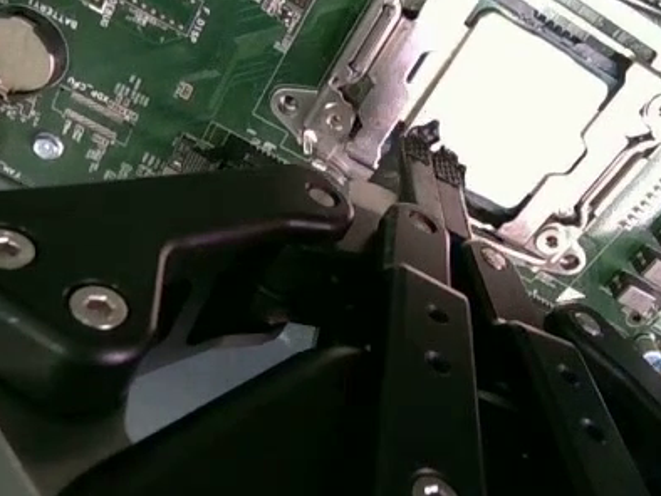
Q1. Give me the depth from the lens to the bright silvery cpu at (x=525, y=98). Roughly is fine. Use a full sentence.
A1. From the viewpoint of this photo, the bright silvery cpu at (x=525, y=98) is 16 cm away.

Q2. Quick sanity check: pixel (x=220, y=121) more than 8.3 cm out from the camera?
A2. Yes.

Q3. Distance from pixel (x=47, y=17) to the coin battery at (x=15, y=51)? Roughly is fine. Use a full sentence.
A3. The distance of the coin battery at (x=15, y=51) from pixel (x=47, y=17) is about 1 cm.

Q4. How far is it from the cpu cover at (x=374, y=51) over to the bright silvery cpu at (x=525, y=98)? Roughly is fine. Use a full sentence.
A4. The Euclidean distance from the cpu cover at (x=374, y=51) to the bright silvery cpu at (x=525, y=98) measures 4 cm.

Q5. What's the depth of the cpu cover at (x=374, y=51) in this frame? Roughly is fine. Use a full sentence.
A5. The camera sees the cpu cover at (x=374, y=51) at a depth of 16 cm.

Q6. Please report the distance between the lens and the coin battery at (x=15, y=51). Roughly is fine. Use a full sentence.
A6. From the viewpoint of this photo, the coin battery at (x=15, y=51) is 17 cm away.

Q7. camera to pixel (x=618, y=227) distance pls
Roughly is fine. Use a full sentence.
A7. The range from the camera to pixel (x=618, y=227) is 19 cm.

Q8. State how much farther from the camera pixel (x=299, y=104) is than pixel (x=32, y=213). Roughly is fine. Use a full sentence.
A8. How much farther pixel (x=299, y=104) is than pixel (x=32, y=213) from the camera: 9 cm.

